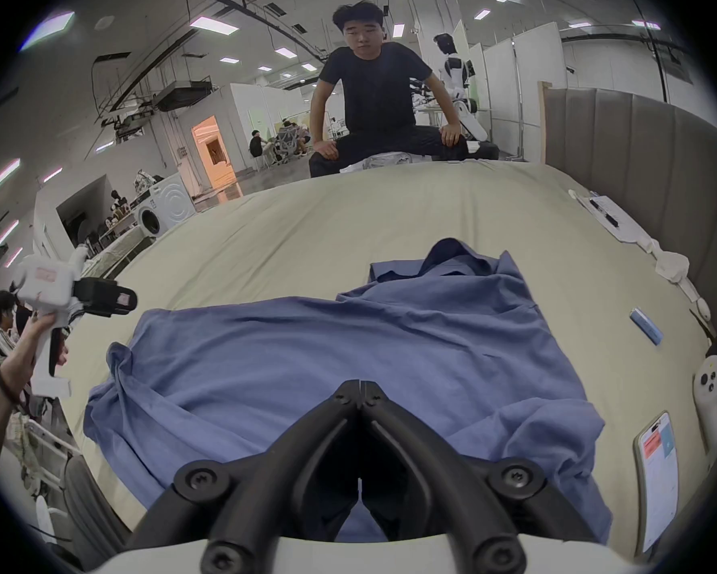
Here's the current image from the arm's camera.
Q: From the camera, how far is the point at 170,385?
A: 21.4 centimetres
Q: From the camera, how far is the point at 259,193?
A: 96.0 centimetres
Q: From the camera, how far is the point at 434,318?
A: 21.7 centimetres
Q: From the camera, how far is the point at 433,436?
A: 6.0 centimetres
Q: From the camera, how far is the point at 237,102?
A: 457.0 centimetres
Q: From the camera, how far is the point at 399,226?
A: 40.8 centimetres
